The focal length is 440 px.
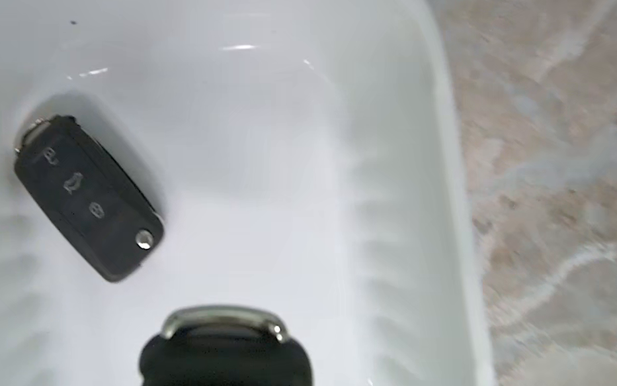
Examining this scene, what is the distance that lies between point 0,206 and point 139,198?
2.34 inches

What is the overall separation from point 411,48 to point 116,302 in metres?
0.15

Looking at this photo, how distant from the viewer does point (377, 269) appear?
19.9 cm

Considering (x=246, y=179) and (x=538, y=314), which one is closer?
(x=246, y=179)

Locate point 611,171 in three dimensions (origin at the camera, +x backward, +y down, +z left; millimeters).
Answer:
(-229, -9, -131)

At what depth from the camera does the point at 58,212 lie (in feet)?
0.54

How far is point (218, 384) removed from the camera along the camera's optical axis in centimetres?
7.7

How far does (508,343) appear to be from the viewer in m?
0.22

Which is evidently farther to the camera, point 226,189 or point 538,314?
point 538,314

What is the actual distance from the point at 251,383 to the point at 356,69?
0.15 metres

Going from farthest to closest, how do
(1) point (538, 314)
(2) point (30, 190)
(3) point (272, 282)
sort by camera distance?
(1) point (538, 314) → (3) point (272, 282) → (2) point (30, 190)

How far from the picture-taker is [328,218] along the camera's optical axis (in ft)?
0.66

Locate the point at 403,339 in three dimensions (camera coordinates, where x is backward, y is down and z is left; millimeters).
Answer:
(-191, 55, -36)

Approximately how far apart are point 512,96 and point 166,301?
0.18 m

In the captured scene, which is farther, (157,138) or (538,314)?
(538,314)

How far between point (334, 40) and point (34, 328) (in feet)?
0.58

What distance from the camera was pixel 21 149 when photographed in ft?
0.54

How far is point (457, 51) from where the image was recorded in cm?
21.3

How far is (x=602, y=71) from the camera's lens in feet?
0.74

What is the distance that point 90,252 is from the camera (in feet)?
0.55

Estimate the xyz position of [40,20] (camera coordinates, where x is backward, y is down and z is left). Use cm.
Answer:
(-14.2, -5.7, 9.5)

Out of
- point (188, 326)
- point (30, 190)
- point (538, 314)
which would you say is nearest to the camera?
point (188, 326)

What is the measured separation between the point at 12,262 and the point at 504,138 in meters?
0.22
